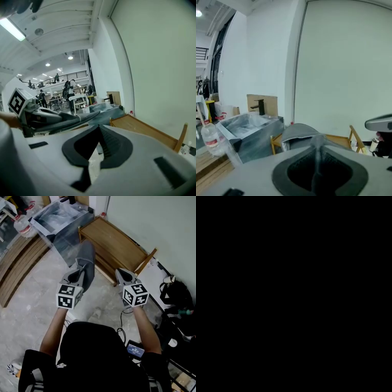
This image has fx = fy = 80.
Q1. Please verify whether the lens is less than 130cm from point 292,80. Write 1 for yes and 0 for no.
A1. 1

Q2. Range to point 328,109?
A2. 77.4cm.

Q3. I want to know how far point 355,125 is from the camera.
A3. 64.9cm.

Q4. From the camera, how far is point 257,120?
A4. 83.4cm.

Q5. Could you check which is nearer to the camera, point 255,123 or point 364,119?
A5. Point 364,119.

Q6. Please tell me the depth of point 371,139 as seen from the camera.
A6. 54.9cm.

